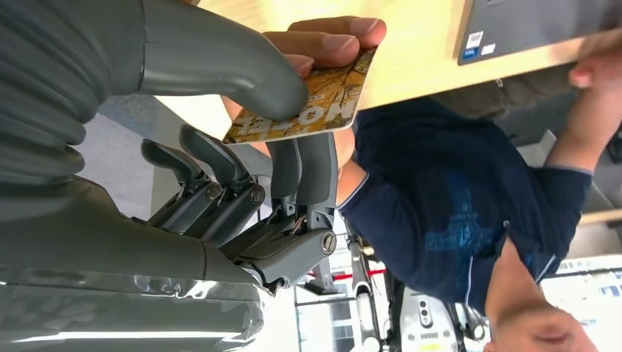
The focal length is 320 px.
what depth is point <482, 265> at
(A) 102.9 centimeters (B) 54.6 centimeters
B
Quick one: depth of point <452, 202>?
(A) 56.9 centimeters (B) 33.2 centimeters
A
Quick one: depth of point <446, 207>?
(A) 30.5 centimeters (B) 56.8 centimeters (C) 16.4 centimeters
B
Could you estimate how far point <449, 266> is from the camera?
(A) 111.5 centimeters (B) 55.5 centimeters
B
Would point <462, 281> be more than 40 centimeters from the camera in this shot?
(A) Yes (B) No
A
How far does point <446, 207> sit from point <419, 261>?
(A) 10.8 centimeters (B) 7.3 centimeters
A
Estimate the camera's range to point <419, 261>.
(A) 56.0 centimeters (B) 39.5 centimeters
A
